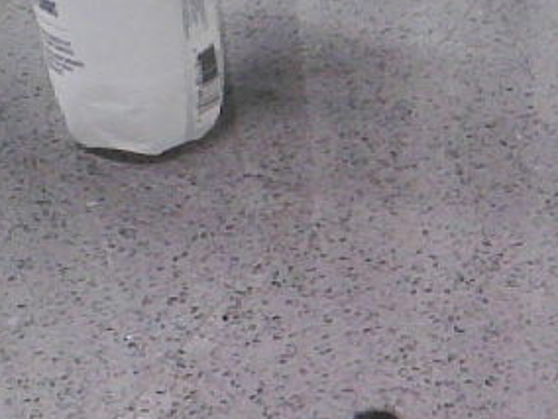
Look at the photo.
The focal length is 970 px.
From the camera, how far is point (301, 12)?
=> Roughly 51.9 cm.
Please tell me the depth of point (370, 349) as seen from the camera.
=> Roughly 33.0 cm.
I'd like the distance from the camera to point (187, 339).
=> Roughly 33.9 cm.
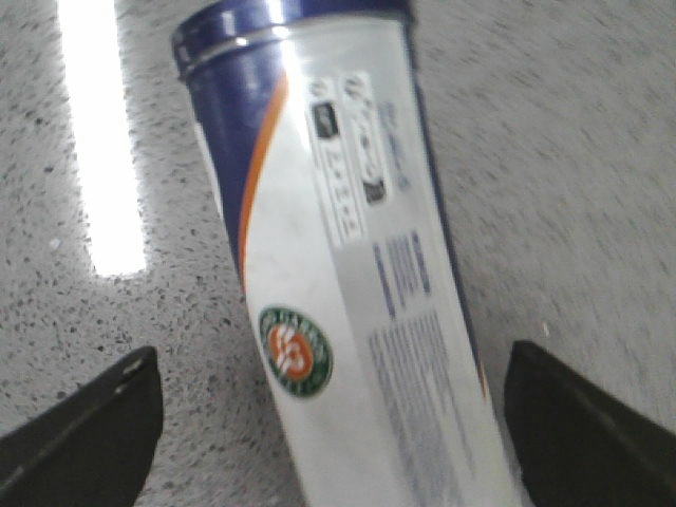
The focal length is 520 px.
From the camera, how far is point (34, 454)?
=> Roughly 7.3 cm.
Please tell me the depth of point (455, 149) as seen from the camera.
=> Roughly 22.3 cm.
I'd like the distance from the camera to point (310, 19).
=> Roughly 13.2 cm.
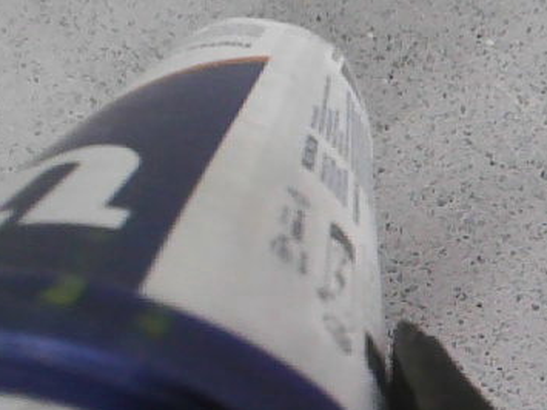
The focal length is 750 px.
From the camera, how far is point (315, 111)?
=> Roughly 14.8 cm.
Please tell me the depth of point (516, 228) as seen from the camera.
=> Roughly 30.9 cm.
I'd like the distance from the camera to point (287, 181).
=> Roughly 11.5 cm.
